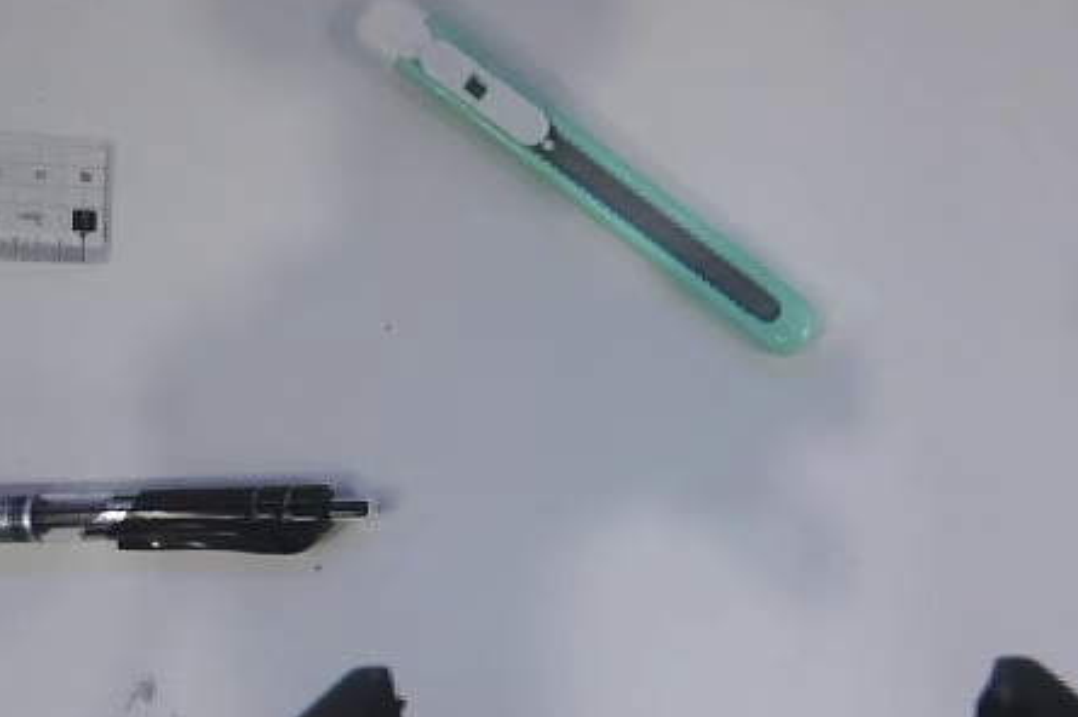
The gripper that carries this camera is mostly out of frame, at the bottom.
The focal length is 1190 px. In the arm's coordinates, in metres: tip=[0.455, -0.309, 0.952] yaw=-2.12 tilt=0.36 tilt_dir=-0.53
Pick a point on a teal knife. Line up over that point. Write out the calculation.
Teal knife: at (587, 170)
Going straight down, the gripper lands at: (676, 509)
Error right in the picture ≈ -0.021 m
Error up in the picture ≈ 0.080 m
Picture right, in the arm's axes = (cos(yaw), sin(yaw)) = (cos(-2.12), sin(-2.12)) = (-0.522, -0.853)
Picture up, in the arm's axes = (-sin(yaw), cos(yaw)) = (0.853, -0.522)
Move = error right × picture right + error up × picture up = -0.021 × (-0.522, -0.853) + 0.080 × (0.853, -0.522) = (0.079, -0.024) m
New position = tip + move = (0.455, -0.309) + (0.079, -0.024) = (0.534, -0.333) m
Distance to move = √(0.079² + (-0.024)²) = 0.083 m
Lined up before the move (within 0.02 m)? 0.083 ≥ 0.02, so no
